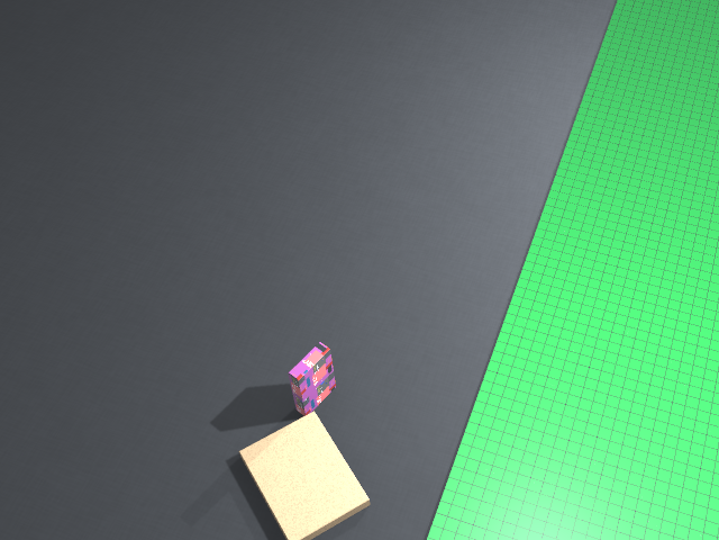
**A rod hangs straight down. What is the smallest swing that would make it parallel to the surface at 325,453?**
~90°

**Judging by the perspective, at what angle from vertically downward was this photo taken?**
~37°

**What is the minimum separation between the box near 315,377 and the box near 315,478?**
~0.2 inches

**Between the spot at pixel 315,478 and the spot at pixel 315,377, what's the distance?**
~4.6 inches

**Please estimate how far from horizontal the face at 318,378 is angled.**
~90°

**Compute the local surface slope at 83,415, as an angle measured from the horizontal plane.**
~0°

